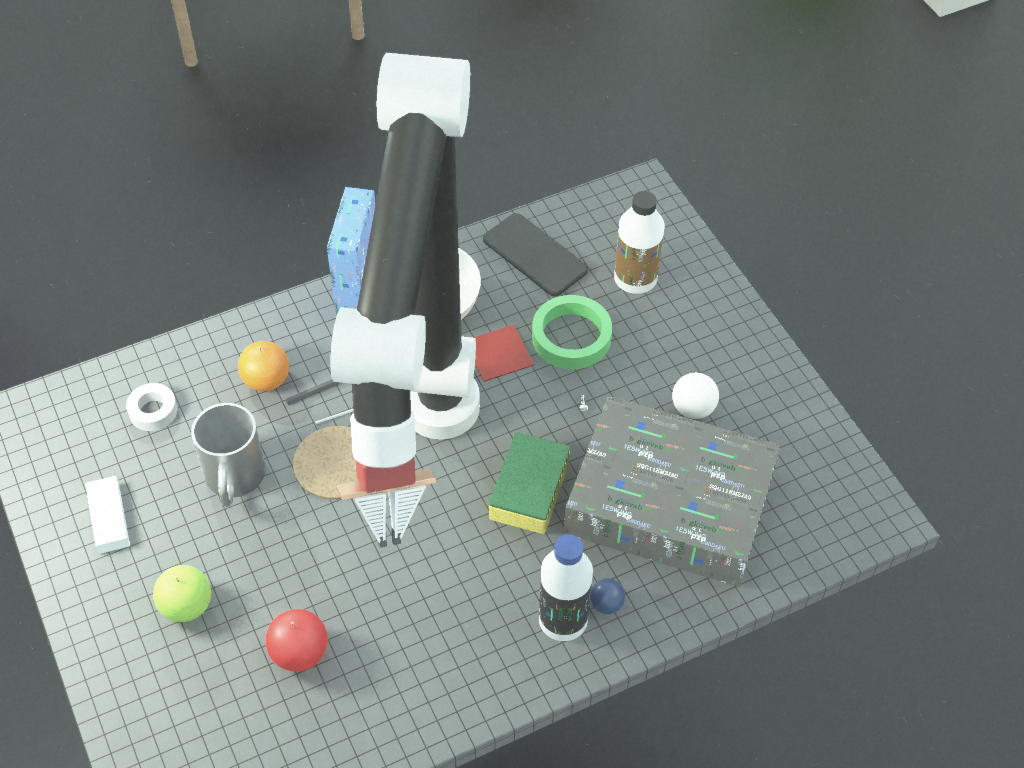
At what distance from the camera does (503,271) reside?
1990 millimetres

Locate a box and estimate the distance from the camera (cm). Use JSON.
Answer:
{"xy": [350, 245], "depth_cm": 179.6}

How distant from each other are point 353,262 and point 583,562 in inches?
19.18

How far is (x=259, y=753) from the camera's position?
1.595 metres

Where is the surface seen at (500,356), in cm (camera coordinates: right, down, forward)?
(-1.5, -3.5, 190.4)

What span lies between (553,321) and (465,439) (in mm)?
215

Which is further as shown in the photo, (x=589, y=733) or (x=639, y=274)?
(x=589, y=733)

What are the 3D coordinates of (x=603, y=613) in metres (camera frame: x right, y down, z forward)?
(0.103, 0.257, 1.680)

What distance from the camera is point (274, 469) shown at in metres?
1.805

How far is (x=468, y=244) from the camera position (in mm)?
2017

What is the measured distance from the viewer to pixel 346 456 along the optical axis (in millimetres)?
1812

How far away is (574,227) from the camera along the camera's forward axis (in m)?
2.037

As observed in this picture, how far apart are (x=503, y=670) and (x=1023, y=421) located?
152.5 cm

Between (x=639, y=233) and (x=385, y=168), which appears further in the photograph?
(x=639, y=233)

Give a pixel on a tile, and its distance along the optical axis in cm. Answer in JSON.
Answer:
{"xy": [500, 353], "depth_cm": 190.7}

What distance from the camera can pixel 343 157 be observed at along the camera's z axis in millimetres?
3194

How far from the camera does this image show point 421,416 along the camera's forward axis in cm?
180.9

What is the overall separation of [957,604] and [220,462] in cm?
142.9

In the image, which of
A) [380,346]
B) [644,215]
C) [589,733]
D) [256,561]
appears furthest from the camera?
[589,733]
